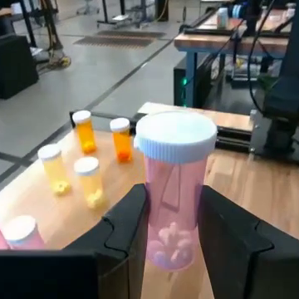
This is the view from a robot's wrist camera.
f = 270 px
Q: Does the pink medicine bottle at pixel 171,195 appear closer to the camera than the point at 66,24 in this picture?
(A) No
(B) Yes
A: B
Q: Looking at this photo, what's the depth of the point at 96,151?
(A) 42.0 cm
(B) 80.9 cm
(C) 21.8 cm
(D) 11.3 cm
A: A
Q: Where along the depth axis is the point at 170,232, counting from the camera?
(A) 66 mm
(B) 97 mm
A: B
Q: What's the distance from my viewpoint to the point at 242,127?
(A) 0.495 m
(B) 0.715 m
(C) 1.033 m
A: B
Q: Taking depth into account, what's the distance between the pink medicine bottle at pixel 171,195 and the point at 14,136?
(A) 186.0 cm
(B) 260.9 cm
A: B
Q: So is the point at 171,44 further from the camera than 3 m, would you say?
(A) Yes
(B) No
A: A
